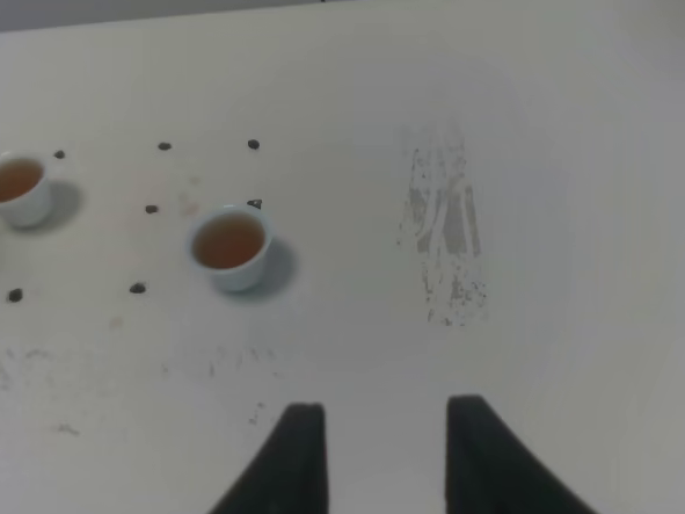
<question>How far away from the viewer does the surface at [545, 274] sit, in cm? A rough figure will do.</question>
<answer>45 cm</answer>
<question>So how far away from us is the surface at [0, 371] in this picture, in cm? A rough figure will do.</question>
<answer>45 cm</answer>
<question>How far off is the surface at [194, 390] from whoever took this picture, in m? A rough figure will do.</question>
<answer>0.42 m</answer>
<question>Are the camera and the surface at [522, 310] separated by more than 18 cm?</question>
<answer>yes</answer>
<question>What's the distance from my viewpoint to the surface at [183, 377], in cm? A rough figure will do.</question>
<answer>43 cm</answer>
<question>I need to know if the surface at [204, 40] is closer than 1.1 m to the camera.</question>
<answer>yes</answer>
